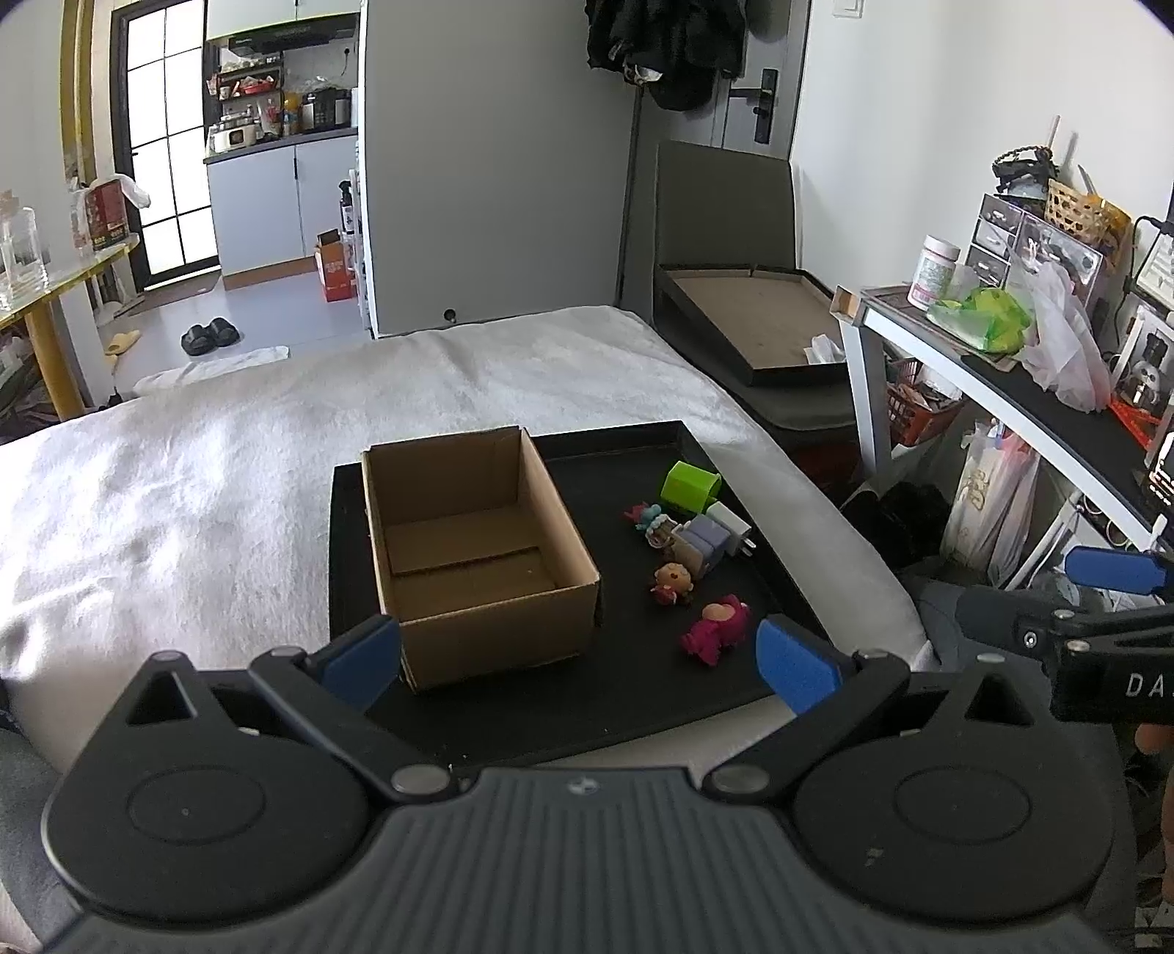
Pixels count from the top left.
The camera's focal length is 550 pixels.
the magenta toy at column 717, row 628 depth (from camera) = 429 millimetres
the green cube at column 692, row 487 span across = 55 millimetres
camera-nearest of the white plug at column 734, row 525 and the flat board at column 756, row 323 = The white plug
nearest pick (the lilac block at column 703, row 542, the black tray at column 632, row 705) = The black tray
